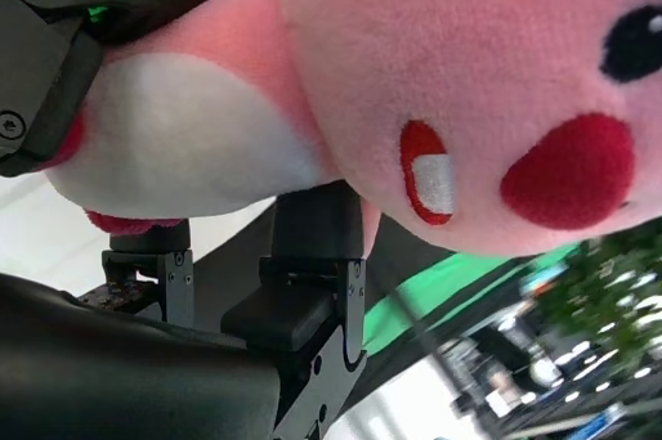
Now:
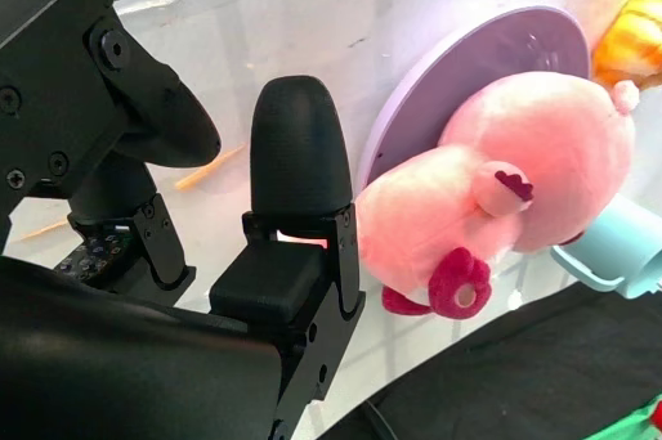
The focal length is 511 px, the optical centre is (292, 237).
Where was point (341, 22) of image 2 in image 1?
out of view
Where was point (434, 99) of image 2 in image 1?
out of view
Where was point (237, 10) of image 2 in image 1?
out of view
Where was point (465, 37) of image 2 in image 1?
out of view
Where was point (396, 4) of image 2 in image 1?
out of view
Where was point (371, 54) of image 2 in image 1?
out of view
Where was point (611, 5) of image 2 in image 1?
out of view
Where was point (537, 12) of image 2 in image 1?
out of view
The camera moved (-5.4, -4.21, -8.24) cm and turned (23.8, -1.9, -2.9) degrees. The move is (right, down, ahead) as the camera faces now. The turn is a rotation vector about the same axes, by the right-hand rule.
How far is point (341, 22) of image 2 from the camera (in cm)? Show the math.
In image 1: out of view, so can't triangulate
Estimated depth ≈ 26.3 cm
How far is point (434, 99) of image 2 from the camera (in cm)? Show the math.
In image 1: out of view, so can't triangulate
Estimated depth ≈ 31.6 cm
